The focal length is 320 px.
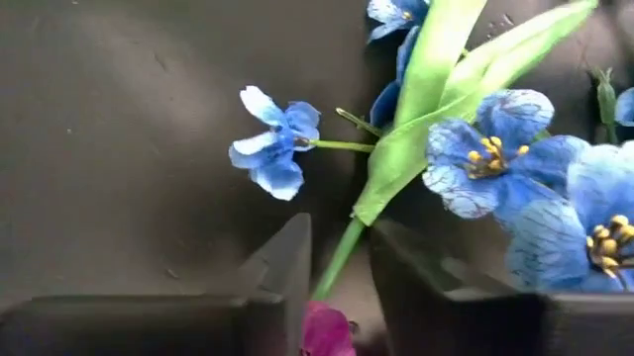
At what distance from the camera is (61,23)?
10.0 cm

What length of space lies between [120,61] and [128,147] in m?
0.027

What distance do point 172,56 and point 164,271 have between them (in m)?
0.070

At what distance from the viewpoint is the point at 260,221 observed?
106 mm

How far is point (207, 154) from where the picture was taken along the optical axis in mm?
104

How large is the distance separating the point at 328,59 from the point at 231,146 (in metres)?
0.042

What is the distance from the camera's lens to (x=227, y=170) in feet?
0.344

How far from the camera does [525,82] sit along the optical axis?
0.108 metres

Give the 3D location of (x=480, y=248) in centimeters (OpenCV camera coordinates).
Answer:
(5.7, 2.6, 11.1)

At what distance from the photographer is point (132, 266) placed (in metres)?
0.106

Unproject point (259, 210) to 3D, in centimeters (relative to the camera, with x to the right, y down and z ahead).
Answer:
(-1.9, 1.2, 10.6)

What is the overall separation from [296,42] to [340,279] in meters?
0.079

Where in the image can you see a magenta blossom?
(327, 331)

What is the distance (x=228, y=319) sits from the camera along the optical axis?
0.034 metres

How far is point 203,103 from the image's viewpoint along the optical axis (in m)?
0.103
